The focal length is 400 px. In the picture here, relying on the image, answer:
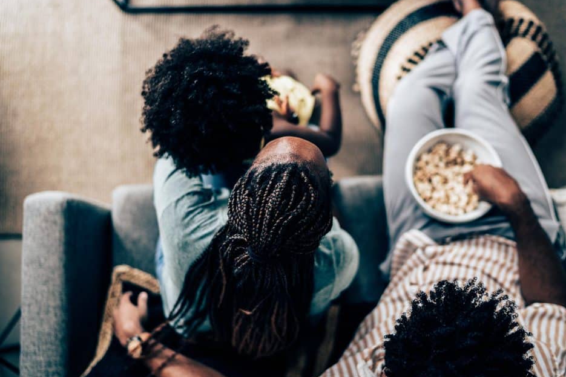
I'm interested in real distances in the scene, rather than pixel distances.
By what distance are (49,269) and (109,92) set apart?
2.68 ft

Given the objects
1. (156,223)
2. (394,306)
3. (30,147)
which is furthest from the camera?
(30,147)

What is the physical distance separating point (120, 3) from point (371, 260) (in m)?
1.23

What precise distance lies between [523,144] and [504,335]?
1.98ft

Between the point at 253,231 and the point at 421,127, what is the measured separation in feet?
2.13

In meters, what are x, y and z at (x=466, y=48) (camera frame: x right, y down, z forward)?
(0.51, -0.39, 1.11)

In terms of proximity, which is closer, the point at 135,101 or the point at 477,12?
the point at 477,12

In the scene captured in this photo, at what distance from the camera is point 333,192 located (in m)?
1.07

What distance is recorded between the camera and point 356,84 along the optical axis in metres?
1.47

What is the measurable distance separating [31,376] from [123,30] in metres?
1.17

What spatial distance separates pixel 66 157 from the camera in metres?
1.45

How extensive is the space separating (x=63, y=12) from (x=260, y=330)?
4.56 feet

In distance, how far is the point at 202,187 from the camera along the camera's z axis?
2.57ft

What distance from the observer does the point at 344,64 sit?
151 centimetres

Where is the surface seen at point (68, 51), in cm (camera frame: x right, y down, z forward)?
(-78, -50, 148)

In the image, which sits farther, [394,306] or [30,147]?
[30,147]

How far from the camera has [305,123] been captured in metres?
1.01

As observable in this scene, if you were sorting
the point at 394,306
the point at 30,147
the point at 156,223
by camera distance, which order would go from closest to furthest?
the point at 394,306 < the point at 156,223 < the point at 30,147

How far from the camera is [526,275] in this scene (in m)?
0.86

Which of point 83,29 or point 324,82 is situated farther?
point 83,29

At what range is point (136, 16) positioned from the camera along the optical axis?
4.89 feet

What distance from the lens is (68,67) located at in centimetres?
148

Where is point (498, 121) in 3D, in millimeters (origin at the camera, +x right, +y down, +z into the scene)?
(557, -174, 1033)
